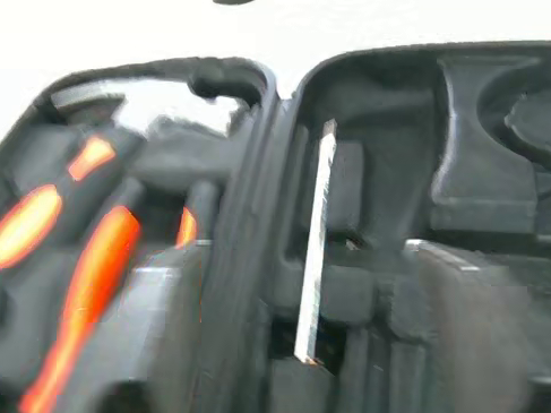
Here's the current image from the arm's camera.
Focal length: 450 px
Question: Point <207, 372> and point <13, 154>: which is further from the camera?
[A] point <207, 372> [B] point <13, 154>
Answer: B

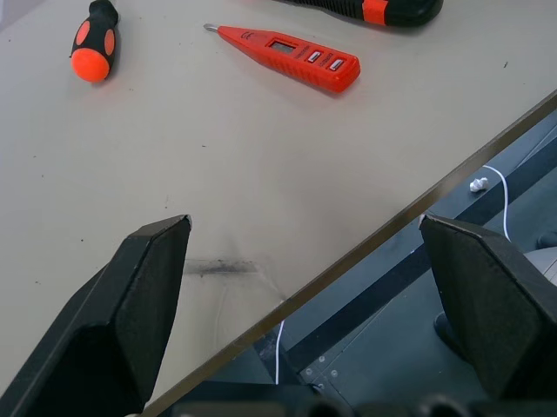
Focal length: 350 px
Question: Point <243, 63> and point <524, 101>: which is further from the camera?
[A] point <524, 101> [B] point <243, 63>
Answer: B

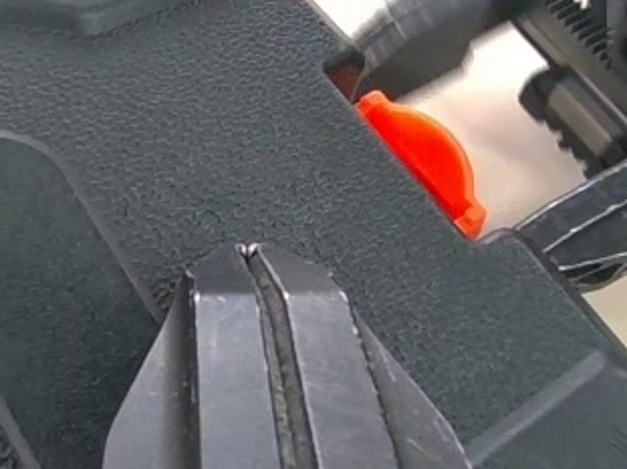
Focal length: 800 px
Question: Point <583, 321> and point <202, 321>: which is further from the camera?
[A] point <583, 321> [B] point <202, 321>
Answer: A

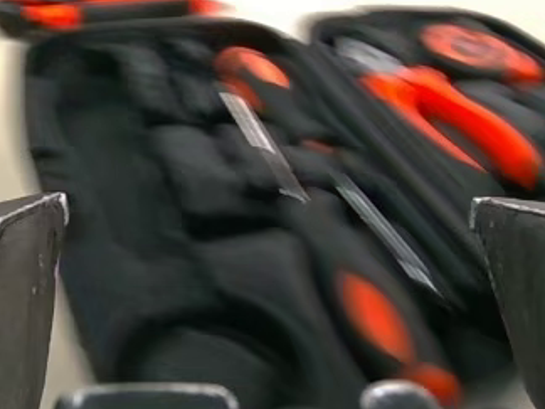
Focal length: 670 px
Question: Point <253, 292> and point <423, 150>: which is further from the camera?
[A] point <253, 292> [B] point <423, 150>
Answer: B

